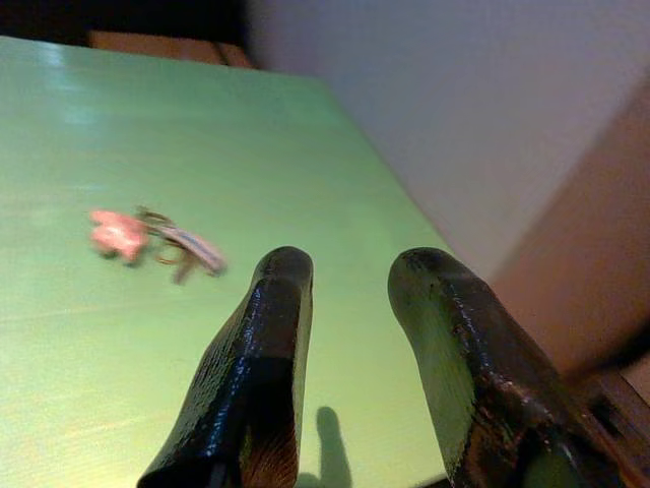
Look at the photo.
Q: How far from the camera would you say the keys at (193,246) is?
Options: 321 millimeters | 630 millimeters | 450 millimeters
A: 321 millimeters
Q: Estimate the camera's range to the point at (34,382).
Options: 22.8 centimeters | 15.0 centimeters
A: 22.8 centimeters
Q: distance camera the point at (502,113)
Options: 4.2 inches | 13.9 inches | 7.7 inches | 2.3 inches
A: 13.9 inches
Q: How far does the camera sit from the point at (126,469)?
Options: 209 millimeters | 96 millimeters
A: 209 millimeters
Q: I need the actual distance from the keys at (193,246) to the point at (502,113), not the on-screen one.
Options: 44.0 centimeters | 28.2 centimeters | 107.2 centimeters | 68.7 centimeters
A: 28.2 centimeters
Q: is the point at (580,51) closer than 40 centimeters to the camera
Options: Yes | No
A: Yes
